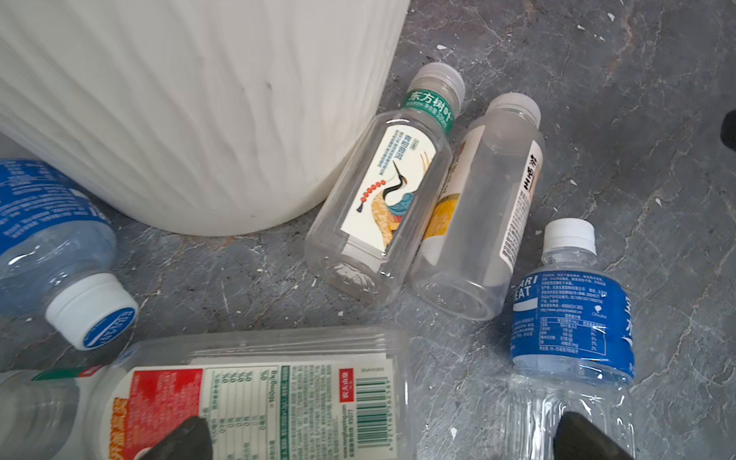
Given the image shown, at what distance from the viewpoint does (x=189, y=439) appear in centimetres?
8.9

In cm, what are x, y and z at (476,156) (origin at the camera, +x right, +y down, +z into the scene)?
(7.0, -4.4, 22.3)

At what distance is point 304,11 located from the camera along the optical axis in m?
0.108

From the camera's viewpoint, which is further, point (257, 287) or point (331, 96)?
point (257, 287)

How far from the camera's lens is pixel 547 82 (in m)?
0.325

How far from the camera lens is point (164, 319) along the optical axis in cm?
21.8

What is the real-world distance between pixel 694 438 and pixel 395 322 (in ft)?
0.711

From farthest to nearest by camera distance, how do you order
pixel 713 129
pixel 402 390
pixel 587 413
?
1. pixel 713 129
2. pixel 587 413
3. pixel 402 390

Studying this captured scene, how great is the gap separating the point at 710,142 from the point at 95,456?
50.2cm

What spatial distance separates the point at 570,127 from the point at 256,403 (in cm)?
31.9

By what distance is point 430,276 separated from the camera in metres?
0.198

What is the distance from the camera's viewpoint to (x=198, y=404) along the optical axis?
0.482ft

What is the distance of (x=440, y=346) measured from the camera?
0.754 feet

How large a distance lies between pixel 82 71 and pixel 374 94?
13.0 centimetres

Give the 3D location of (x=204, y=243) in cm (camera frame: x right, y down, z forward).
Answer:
(-10.6, 0.9, 23.7)

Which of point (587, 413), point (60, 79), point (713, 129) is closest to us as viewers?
point (60, 79)

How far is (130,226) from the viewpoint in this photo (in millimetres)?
235

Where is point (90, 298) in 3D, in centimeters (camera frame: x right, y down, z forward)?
(-13.2, 3.1, 17.5)

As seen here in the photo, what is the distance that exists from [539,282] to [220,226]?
0.634 feet

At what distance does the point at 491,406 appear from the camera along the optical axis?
22.0 cm

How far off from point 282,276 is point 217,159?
9.9cm

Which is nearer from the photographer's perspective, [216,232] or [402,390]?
[402,390]

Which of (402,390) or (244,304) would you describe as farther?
(244,304)
